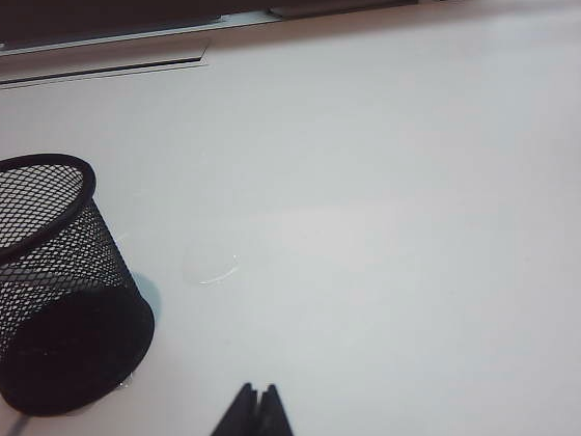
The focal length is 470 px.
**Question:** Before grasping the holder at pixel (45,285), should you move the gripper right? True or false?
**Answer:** False

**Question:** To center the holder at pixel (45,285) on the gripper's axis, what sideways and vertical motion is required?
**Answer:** Left: 107 mm; down: 51 mm

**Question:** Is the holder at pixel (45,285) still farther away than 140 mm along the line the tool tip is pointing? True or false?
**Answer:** False

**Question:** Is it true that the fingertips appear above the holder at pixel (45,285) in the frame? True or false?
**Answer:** False

